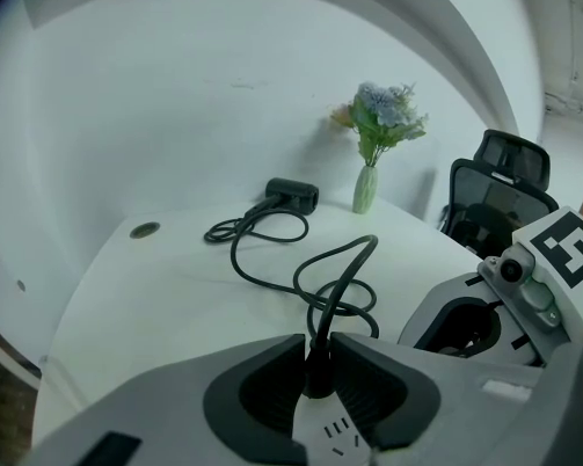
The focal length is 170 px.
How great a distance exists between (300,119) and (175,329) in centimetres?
50.4

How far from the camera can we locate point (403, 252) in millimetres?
311

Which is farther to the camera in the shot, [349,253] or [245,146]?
[245,146]

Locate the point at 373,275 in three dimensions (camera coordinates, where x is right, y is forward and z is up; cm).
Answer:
(13.0, 25.3, -6.8)

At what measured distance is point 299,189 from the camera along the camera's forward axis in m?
0.405

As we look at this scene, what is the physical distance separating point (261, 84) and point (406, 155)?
0.592 metres

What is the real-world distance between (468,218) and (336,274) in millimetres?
880

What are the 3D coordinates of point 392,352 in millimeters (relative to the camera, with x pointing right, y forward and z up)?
(45, 63, -56)

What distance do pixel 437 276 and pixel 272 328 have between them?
0.296 m

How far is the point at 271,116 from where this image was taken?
402 millimetres

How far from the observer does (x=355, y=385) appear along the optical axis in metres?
0.065

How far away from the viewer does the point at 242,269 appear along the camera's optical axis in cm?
25.9

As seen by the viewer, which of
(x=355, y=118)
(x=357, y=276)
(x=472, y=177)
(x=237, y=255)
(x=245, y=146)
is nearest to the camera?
(x=357, y=276)

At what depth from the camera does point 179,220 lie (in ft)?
1.258

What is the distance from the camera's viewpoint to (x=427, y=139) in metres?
0.587

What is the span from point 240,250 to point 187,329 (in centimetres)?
15.2

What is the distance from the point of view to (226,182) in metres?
0.443

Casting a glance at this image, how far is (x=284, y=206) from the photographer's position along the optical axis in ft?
1.404

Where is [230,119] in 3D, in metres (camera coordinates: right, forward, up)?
(-0.152, 0.378, 0.267)

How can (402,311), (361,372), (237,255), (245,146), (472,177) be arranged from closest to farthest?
(361,372) < (402,311) < (237,255) < (245,146) < (472,177)

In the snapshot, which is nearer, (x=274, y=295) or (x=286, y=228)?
(x=274, y=295)

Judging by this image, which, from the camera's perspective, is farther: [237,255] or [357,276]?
[237,255]

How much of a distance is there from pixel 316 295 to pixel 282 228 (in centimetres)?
18.8
